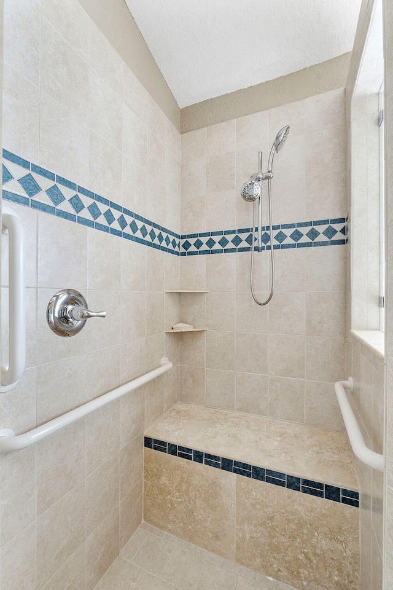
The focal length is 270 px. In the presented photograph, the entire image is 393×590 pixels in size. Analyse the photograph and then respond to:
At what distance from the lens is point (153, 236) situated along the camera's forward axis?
1600mm

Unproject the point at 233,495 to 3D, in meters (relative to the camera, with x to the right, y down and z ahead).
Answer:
(0.17, 0.93, 1.25)

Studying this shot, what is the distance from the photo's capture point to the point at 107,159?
124 cm

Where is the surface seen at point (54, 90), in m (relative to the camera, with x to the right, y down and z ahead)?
(-0.51, -0.74, 0.97)

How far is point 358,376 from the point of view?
3.75 feet

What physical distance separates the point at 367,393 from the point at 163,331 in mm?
1108

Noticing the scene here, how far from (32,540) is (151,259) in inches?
49.3

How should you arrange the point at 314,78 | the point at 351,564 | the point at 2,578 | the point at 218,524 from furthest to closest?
the point at 314,78, the point at 218,524, the point at 351,564, the point at 2,578

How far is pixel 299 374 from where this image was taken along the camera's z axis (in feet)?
5.33

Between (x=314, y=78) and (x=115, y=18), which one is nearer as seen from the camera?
(x=115, y=18)

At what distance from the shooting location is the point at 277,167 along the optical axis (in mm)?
1672

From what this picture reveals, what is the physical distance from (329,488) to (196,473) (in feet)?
1.93

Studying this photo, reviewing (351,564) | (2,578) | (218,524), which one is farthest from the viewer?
(218,524)

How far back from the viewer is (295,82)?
1634mm

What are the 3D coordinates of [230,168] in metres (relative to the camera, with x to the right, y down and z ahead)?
(0.23, -0.84, 1.80)

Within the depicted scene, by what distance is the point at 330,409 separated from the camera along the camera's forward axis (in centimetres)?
156

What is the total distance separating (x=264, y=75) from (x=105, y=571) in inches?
108

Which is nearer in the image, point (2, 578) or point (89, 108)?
point (2, 578)

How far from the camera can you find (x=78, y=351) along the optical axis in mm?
1078

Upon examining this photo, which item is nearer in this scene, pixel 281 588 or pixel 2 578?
pixel 2 578

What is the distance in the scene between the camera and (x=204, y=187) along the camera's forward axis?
73.7 inches

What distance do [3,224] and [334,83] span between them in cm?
187

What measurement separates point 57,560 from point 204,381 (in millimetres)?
1106
